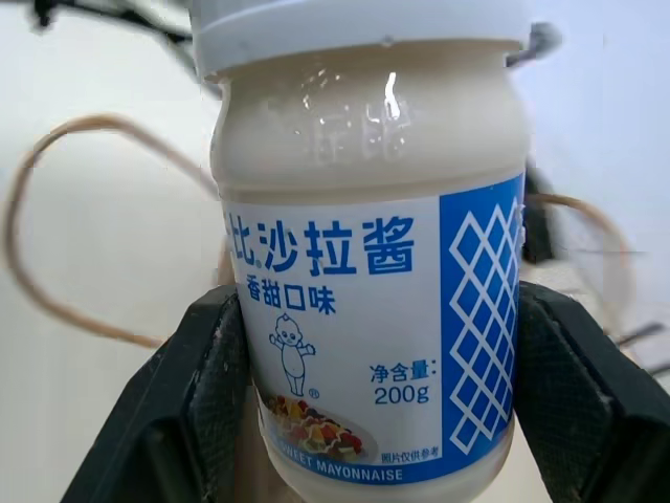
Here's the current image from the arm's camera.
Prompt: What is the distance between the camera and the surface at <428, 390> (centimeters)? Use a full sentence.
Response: The distance from the camera to the surface at <428, 390> is 6.7 cm.

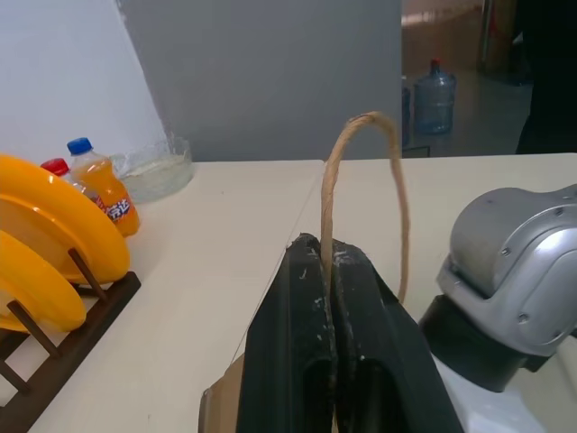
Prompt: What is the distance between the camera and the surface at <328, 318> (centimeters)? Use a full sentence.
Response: The distance from the camera to the surface at <328, 318> is 6.3 cm.

